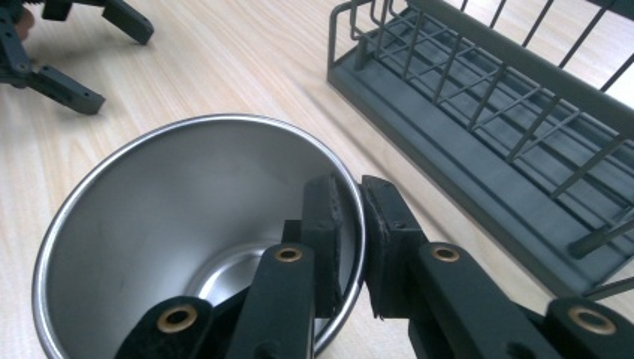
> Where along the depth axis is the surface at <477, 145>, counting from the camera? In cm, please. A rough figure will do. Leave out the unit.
21
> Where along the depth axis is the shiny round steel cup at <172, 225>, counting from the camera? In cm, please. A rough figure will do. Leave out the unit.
14
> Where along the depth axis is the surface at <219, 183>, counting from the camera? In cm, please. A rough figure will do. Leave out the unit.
15
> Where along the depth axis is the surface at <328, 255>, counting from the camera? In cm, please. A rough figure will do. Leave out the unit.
8
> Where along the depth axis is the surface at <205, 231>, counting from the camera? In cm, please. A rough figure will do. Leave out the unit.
16
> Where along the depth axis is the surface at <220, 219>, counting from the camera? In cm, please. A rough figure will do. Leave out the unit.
16
